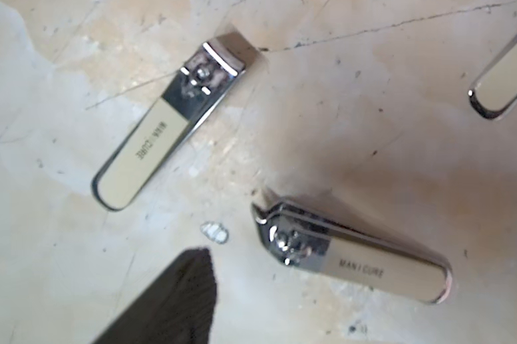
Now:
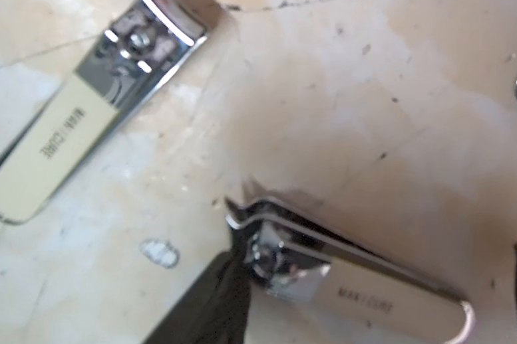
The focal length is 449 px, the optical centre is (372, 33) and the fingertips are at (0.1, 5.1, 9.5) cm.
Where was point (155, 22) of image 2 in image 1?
[212, 61]
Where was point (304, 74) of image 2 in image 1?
[314, 94]
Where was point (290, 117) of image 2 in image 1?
[305, 126]
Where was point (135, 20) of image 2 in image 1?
[200, 59]
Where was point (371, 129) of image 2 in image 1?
[364, 132]
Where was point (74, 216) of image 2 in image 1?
[154, 205]
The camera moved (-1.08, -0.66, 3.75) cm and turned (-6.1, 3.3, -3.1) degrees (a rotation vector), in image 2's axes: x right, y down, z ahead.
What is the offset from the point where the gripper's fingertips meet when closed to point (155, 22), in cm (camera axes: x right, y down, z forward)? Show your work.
Same point in image 1: (212, 61)
Lens distortion: small
Corrected for the turn = (212, 61) rotated by (6.1, -3.3, 3.1) degrees = (182, 4)
Shift in x = 182 - 155 = 27 px
Pixels from centre = 182 - 372 = -190 px
Depth = (focal length * move right - pixels from centre * move ahead) / shift = (449 * (-1.08) - (-190) * 3.75) / 27 = (-484.92 - (-712.5)) / 27 = 227.58 / 27 = 8.4 cm
Right of the camera = (x - centre x) * depth / focal length = (155 - 372) * 8.4 / 449 = -4.1 cm
Down from the camera = (y - centre y) * depth / focal length = (22 - 33) * 8.4 / 449 = -0.2 cm
Offset = (right, down, depth) - fingertips = (-4.1, -0.2, 8.4) - (0.1, 5.1, 9.5) = (-4.2, -5.3, -1.1) cm
Is that point where the fingertips would close? no
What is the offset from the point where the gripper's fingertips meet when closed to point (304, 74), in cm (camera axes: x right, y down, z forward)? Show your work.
Same point in image 1: (314, 94)
Lens distortion: small
Corrected for the turn = (314, 94) rotated by (6.1, -3.3, 3.1) degrees = (286, 42)
Shift in y = 42 - 74 = -32 px
Pixels from centre = 42 - 33 = 9 px
Depth = (focal length * move down - pixels from centre * move ahead) / shift = (449 * (-0.66) - 9 * 3.75) / (-32) = (-296.34 - 33.75) / (-32) = -330.09 / (-32) = 10.3 cm
Right of the camera = (x - centre x) * depth / focal length = (304 - 372) * 10.3 / 449 = -1.6 cm
Down from the camera = (y - centre y) * depth / focal length = (74 - 33) * 10.3 / 449 = 0.9 cm
Offset = (right, down, depth) - fingertips = (-1.6, 0.9, 10.3) - (0.1, 5.1, 9.5) = (-1.7, -4.2, 0.8) cm
Is that point where the fingertips would close? no
